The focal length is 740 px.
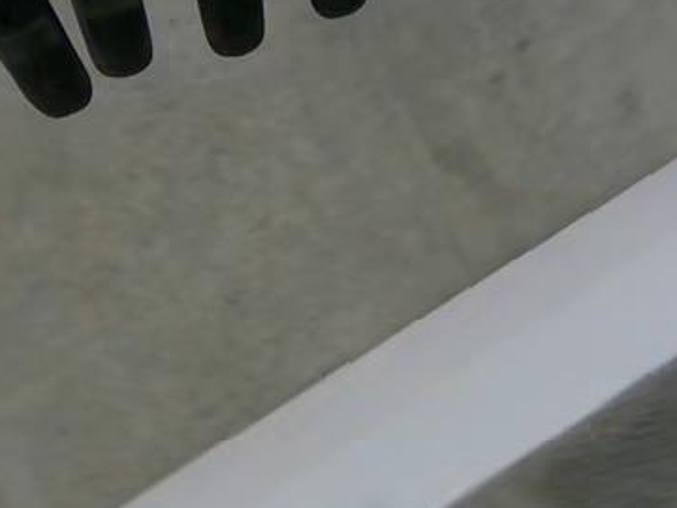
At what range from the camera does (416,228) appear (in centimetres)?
66.2

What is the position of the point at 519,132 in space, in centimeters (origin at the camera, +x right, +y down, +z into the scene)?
(16.7, -11.1, 68.5)

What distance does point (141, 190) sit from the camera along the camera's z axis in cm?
60.3

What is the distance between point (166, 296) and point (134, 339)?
0.044 m

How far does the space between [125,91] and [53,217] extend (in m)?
0.115

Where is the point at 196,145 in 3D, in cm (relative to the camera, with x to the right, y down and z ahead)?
(-11.6, -8.8, 61.3)

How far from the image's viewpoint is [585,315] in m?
0.468

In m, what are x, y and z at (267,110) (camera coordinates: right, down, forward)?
(-0.059, -0.120, 0.627)

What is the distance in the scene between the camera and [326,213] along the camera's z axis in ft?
2.104

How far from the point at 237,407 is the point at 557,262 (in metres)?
0.293

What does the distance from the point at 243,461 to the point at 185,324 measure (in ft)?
0.439

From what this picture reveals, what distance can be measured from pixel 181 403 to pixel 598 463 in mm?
395

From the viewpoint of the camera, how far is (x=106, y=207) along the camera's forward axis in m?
0.596

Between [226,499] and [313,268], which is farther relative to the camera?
[313,268]

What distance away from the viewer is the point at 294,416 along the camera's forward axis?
22.88 inches

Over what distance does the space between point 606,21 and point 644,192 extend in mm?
170

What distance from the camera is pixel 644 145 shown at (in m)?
0.718

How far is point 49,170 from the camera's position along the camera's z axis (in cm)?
58.5

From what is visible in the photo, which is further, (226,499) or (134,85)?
(134,85)

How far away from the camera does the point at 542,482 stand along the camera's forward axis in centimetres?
30.9
